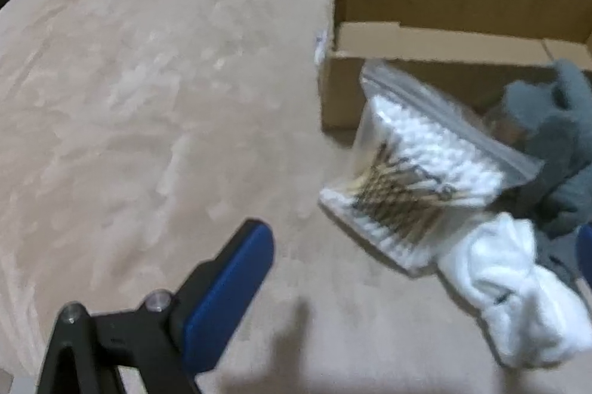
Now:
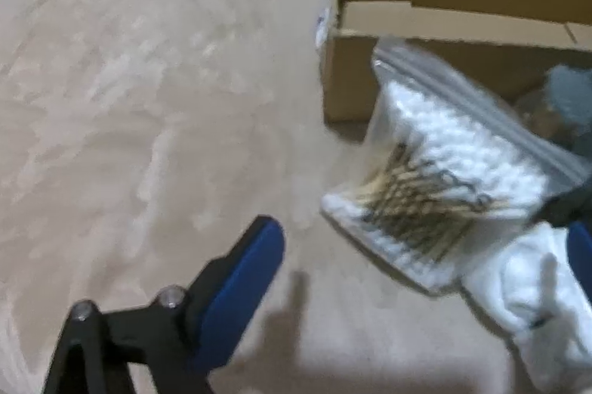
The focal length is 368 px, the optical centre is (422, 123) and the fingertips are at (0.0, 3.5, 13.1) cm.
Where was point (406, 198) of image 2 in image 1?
[386, 189]
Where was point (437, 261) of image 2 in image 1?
[414, 245]
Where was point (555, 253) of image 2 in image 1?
[514, 238]
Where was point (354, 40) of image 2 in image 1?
[346, 61]
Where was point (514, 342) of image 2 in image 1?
[483, 318]
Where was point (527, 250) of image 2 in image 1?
[489, 234]
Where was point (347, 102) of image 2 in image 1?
[341, 112]
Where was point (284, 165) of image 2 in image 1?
[288, 165]
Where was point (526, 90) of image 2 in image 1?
[495, 102]
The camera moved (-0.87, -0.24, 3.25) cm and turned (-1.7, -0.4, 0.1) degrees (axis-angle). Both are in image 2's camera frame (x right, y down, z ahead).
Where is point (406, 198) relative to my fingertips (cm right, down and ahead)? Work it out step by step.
Same point in image 1: (386, 189)
Lens distortion: small
Corrected for the turn = (386, 189) rotated by (1.7, 0.4, -0.1) degrees = (389, 178)
Disparity in y = 178 - 198 = -20 px
Pixels from centre = 178 - 123 = 55 px
Depth = (focal length * move down - pixels from centre * move ahead) / disparity = (368 * (-0.24) - 55 * 3.25) / (-20) = (-88.32 - 178.75) / (-20) = -267.07 / (-20) = 13.4 cm
Right of the camera = (x - centre x) * depth / focal length = (406 - 422) * 13.4 / 368 = -0.6 cm
Down from the camera = (y - centre y) * depth / focal length = (198 - 123) * 13.4 / 368 = 2.7 cm
From the fingertips = (right, down, depth) - fingertips = (-0.6, 2.7, 13.4) - (0.0, 3.5, 13.1) = (-0.6, -0.8, 0.3) cm
If I closed now, would that point be between the fingertips? yes
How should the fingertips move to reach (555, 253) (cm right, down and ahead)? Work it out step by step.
Same point in image 1: (514, 238)
Lens distortion: too large to triangulate
Estimated depth ≈ 13.7 cm
Right of the camera ≈ 5.4 cm
Down from the camera ≈ 5.3 cm
From the fingertips = (right, down, depth) - fingertips = (5.4, 5.3, 13.7) - (0.0, 3.5, 13.1) = (5.4, 1.8, 0.6) cm
If I closed now, would that point be between the fingertips? no
